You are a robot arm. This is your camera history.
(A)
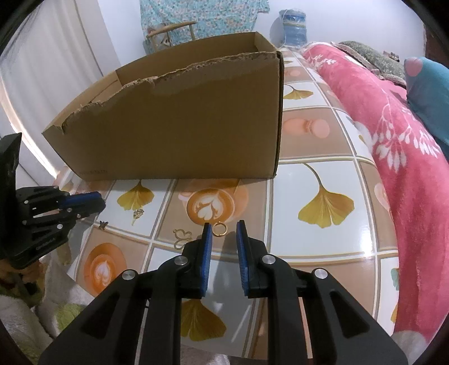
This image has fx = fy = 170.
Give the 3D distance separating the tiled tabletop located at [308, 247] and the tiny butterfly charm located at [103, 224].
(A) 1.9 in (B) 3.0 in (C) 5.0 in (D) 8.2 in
D
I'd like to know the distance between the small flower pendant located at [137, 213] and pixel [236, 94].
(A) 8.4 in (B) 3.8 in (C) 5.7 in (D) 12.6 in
C
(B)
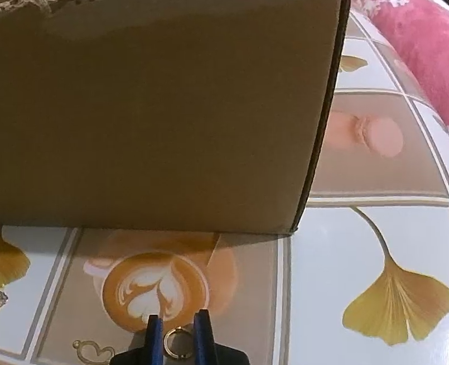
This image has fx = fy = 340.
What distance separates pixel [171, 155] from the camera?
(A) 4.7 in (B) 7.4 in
A
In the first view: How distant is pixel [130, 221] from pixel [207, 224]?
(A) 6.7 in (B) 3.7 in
B
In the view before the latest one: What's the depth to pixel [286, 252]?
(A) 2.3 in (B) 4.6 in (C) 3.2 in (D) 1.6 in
B
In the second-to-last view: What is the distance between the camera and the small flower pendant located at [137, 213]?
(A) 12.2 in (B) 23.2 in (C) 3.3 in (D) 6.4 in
D
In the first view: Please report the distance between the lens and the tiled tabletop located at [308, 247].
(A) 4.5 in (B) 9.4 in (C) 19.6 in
A
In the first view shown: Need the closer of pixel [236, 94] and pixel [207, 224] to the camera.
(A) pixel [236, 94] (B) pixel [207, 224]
A
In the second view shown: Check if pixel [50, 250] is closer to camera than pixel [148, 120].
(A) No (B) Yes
A
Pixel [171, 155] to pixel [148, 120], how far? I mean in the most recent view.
0.7 in
